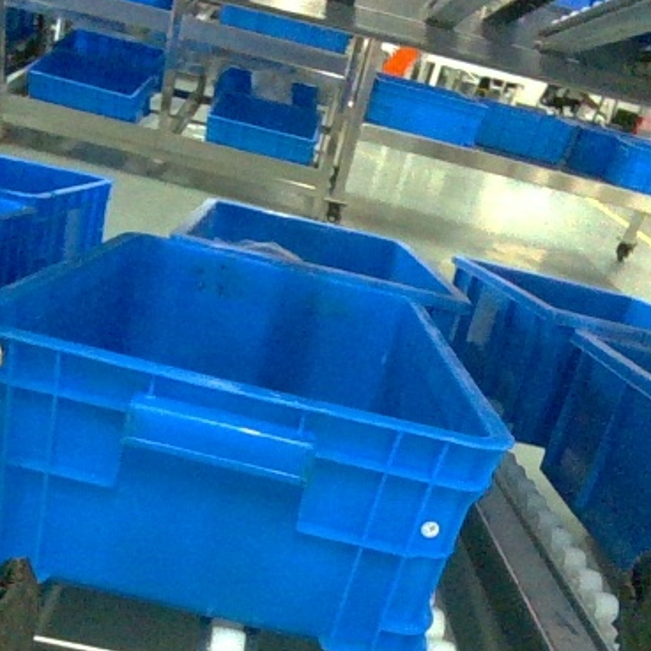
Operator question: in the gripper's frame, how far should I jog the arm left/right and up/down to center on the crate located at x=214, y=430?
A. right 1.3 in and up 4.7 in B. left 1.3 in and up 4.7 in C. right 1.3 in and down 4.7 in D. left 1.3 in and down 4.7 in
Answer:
D
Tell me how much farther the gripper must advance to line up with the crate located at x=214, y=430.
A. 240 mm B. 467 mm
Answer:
A
